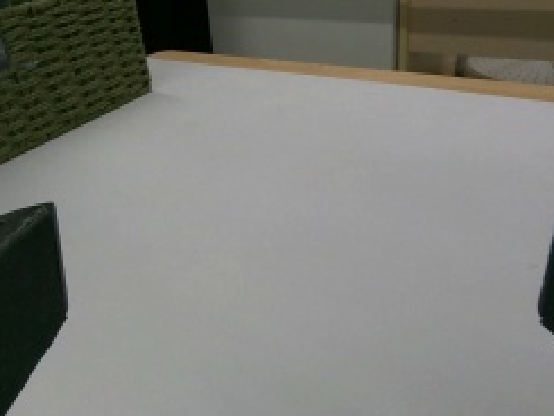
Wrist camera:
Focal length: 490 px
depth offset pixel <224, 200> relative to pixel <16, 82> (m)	-0.08
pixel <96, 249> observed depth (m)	0.30
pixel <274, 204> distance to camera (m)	0.32
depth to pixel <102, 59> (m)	0.48
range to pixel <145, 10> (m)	1.57
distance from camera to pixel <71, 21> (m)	0.44
